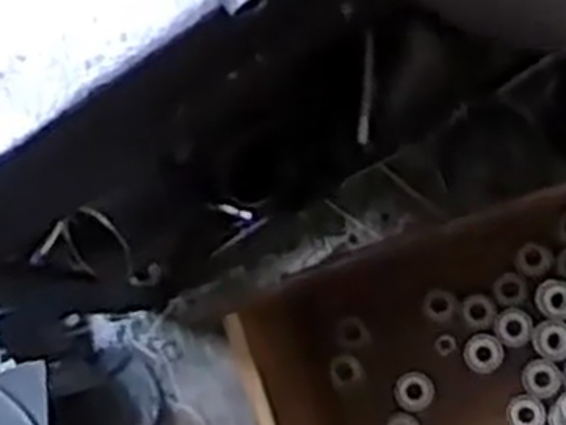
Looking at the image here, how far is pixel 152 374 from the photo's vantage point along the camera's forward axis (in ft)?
3.327

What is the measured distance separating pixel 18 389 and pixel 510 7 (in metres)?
0.663

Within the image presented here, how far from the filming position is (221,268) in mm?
1014

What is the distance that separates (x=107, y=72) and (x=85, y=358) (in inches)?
19.47

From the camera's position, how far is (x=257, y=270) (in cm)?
101.3

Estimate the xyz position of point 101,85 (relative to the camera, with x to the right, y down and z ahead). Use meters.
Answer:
(-0.086, -0.060, 0.573)

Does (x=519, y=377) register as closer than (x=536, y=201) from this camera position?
No

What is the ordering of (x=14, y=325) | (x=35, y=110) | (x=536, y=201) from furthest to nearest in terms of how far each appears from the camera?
(x=14, y=325) → (x=536, y=201) → (x=35, y=110)

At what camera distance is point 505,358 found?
92.2 cm

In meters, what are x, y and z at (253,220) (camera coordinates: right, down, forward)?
(-0.024, 0.007, 0.956)

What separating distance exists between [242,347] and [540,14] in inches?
20.29

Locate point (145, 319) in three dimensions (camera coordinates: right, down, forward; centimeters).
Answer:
(-11.9, 9.3, 102.8)

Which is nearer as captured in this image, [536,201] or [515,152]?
[536,201]

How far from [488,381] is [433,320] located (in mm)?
67

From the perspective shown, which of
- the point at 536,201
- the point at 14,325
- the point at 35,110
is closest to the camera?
the point at 35,110

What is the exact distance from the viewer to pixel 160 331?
102.1 centimetres

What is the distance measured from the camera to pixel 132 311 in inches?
40.23

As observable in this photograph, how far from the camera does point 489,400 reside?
36.32 inches

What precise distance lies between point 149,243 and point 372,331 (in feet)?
0.669

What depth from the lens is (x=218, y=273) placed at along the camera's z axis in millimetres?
1018

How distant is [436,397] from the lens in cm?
93.1

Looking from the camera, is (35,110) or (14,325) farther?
(14,325)

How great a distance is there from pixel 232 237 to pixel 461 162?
0.201 metres
